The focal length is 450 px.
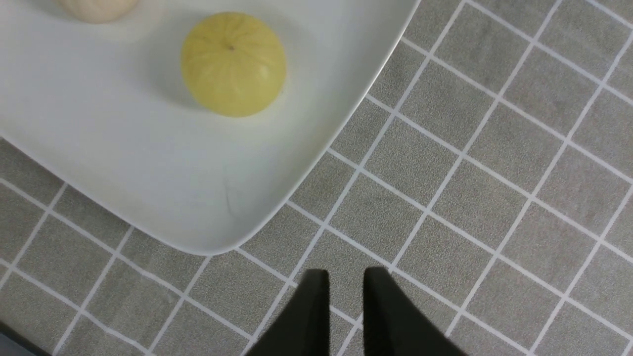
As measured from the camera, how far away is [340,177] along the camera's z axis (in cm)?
27.4

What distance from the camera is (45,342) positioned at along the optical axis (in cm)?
27.3

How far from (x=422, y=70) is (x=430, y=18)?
0.032 meters

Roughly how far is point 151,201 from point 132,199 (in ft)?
0.035

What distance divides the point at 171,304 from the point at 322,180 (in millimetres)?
119

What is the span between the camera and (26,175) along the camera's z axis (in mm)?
277

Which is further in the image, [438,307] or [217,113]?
[438,307]

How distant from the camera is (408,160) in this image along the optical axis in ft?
0.898

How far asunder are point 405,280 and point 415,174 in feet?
0.213

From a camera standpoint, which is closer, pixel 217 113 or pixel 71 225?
pixel 217 113

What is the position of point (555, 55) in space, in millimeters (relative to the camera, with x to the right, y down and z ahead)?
(140, -80, 275)

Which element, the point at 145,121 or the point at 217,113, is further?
the point at 145,121

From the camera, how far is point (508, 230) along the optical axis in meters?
0.273

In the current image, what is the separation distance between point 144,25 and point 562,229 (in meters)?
0.280

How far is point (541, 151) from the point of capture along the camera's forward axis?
0.898 ft

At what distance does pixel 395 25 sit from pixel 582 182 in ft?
0.481

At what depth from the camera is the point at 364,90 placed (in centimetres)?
25.4

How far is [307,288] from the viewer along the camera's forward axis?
102mm

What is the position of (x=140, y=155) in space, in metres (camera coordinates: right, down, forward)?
(-0.110, -0.018, 0.268)

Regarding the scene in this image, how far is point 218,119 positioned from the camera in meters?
0.269

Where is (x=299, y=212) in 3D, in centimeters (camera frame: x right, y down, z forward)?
(-1.6, 1.6, 27.4)
